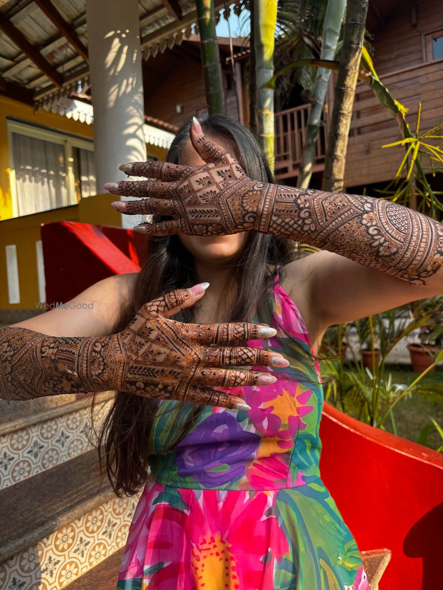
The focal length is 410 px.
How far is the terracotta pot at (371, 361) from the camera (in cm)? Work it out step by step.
Edge pixels: (371, 349), (371, 370)
Actual size ≈ 30.4 cm
Apparent size = 370 - 349 = 21 px
Distance = focal length · actual size / apparent size = 410 · 30.4 / 21 = 593.5 cm
